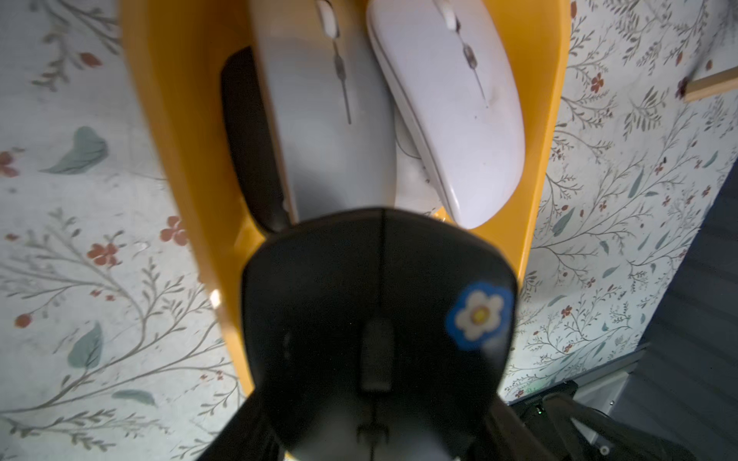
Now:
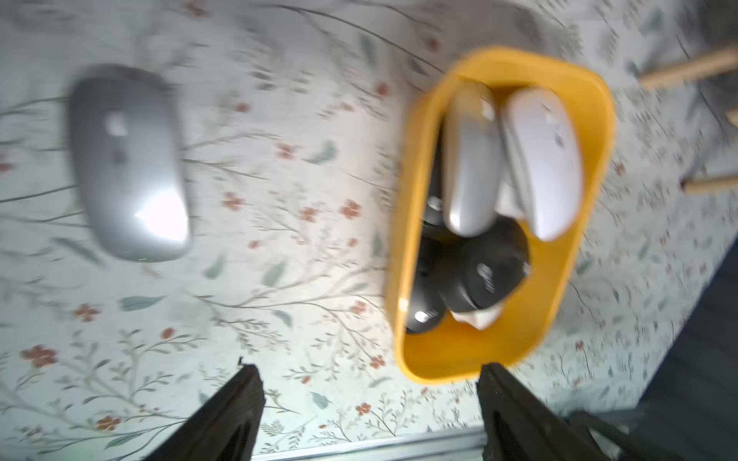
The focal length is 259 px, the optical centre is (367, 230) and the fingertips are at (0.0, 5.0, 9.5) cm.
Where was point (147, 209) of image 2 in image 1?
out of view
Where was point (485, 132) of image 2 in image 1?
[334, 64]
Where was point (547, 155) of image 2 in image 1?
[452, 87]
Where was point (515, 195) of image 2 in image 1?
[421, 169]
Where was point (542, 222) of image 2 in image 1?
[461, 203]
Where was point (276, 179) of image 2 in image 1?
[9, 215]
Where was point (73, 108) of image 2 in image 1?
out of view
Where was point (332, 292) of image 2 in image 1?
[201, 347]
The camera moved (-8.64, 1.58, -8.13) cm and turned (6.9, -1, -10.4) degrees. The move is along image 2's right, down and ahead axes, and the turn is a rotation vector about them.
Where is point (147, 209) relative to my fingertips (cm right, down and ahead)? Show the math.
In image 1: out of view, so can't triangulate
Depth by eye ≈ 16.6 cm
Right of the camera = (x - centre x) · depth / focal length = (147 - 367) · 16.6 / 259 = -14.1 cm
Down from the camera = (y - centre y) · depth / focal length = (209 - 230) · 16.6 / 259 = -1.3 cm
From the fingertips = (right, down, depth) - fingertips = (-14.1, -1.3, 16.6) - (0.0, 5.0, 9.5) = (-14.1, -6.3, 7.1) cm
Would the fingertips close on that exact spot? no
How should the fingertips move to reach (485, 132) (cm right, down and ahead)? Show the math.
In image 1: (334, 64)
Lens distortion: small
Corrected for the turn = (334, 64) rotated by (-6.9, 1, 10.4) degrees = (366, 103)
Shift in x = 366 - 485 = -119 px
Pixels from centre = 366 - 367 = -1 px
Depth = (focal length · move right - pixels from centre · move ahead) / shift = (259 · (-8.64) - (-1) · (-8.13)) / (-119) = (-2237.76 - 8.13) / (-119) = -2245.89 / (-119) = 18.9 cm
Right of the camera ≈ 8.6 cm
Down from the camera ≈ -6.7 cm
From the fingertips = (right, down, depth) - fingertips = (8.6, -6.7, 18.9) - (0.0, 5.0, 9.5) = (8.6, -11.7, 9.4) cm
Would the fingertips close on that exact spot? no
